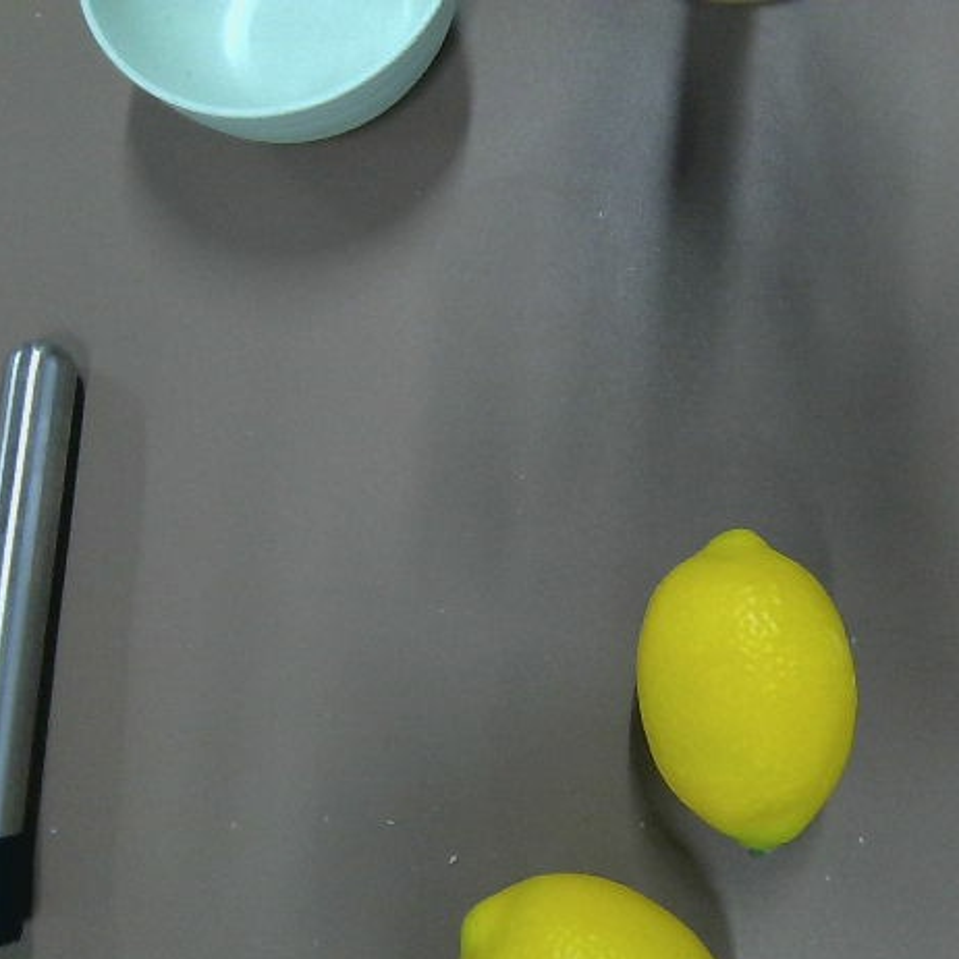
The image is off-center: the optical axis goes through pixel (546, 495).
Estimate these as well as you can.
> Could you estimate the x, y, z coordinates of the lemon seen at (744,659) relative to the camera? I'd like them in cm, and the axes are x right, y down, z forward.
(5.5, 4.5, 26.5)
